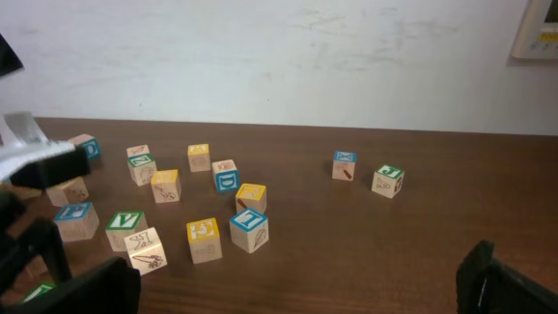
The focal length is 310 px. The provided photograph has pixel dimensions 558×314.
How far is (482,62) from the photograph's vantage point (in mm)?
543

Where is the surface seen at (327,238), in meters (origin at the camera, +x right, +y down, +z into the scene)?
(0.055, 0.091, 0.349)

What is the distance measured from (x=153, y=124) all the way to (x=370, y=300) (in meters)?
0.540

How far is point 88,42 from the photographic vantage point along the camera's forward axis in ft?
1.989

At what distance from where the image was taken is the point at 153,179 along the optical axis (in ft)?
1.334

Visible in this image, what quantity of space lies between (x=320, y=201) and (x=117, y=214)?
24.1 cm

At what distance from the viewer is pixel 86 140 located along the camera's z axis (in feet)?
1.675

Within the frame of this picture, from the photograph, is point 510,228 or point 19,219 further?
point 19,219

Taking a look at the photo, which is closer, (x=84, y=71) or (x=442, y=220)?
(x=442, y=220)

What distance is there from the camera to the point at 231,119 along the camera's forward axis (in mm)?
650

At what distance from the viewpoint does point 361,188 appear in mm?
434

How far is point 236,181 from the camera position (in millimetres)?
435

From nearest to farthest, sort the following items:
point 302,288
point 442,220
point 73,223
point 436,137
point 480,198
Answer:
1. point 302,288
2. point 73,223
3. point 442,220
4. point 480,198
5. point 436,137

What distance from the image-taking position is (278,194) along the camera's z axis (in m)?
0.425

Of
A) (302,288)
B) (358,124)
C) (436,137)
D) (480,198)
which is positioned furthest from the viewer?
(358,124)

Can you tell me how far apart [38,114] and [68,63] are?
0.523 feet

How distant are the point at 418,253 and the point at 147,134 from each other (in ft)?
1.666

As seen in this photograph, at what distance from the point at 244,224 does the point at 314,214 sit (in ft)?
0.325

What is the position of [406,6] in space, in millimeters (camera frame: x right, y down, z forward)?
(213, -251, 520)

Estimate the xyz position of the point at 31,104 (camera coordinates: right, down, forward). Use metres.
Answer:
(-0.541, -0.114, 0.687)

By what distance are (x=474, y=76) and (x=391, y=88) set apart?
0.144m

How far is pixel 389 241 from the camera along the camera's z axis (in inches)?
13.49

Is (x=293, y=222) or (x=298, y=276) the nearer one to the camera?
(x=298, y=276)
